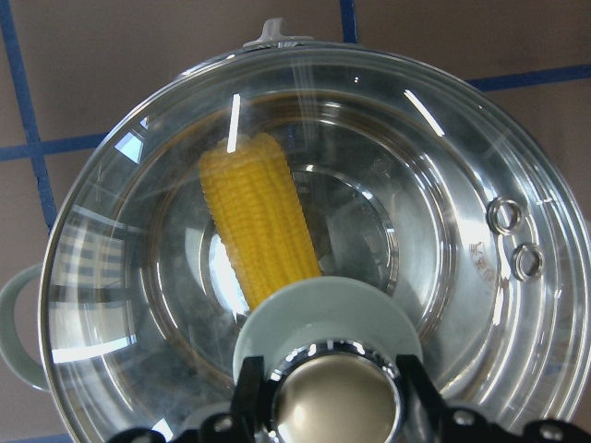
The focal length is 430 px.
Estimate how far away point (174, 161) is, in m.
0.207
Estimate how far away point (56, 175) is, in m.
0.318
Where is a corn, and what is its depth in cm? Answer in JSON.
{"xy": [249, 189], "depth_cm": 23.0}
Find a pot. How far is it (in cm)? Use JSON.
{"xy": [434, 203], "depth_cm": 25.0}
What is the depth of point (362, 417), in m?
0.133
